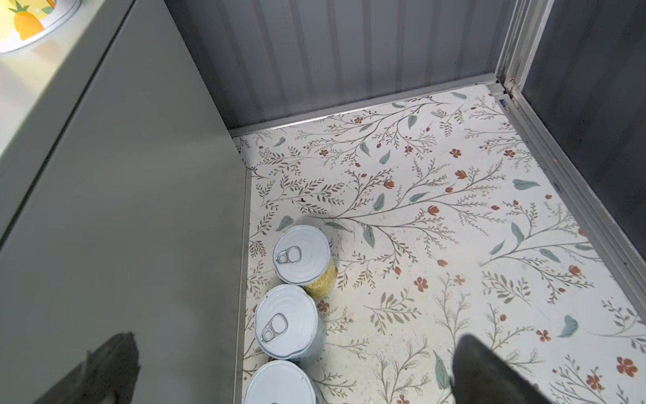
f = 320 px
### How far from point (541, 192) is point (86, 56)?
[a] 0.543 m
[b] 0.264 m
[c] 0.379 m
a

### Depth estimate for point (69, 214), please.
[a] 0.115 m
[b] 0.174 m
b

### which of point (86, 56) and point (541, 192) does the camera see from farther away
[a] point (541, 192)
[b] point (86, 56)
a

